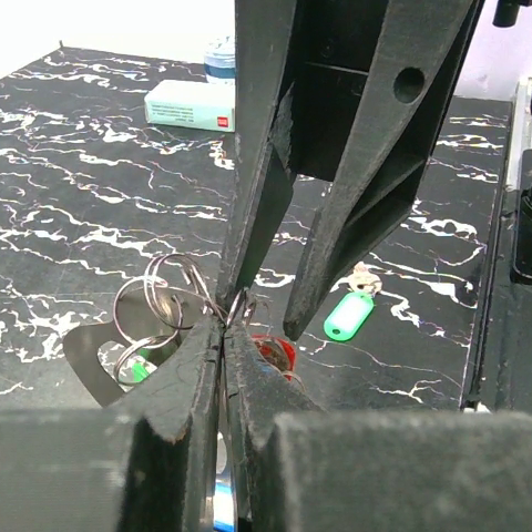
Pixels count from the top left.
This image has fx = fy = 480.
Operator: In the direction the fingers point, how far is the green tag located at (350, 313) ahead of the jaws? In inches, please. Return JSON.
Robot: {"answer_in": 4.6}
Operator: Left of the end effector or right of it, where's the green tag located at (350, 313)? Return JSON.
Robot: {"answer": "right"}
